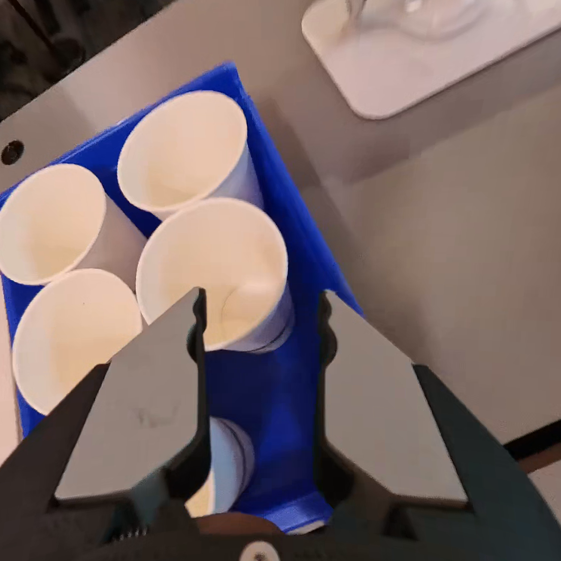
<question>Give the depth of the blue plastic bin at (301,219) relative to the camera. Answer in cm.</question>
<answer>Approx. 20.3 cm.</answer>
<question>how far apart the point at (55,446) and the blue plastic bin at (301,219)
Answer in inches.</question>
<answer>Approx. 6.5 in.</answer>
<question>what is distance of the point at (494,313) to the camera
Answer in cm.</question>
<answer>Approx. 25.8 cm.</answer>
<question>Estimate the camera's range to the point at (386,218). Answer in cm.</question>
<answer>Approx. 30.3 cm.</answer>
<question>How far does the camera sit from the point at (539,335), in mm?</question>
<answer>Approx. 246 mm.</answer>
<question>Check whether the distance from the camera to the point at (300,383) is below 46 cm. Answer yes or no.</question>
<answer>Yes.</answer>
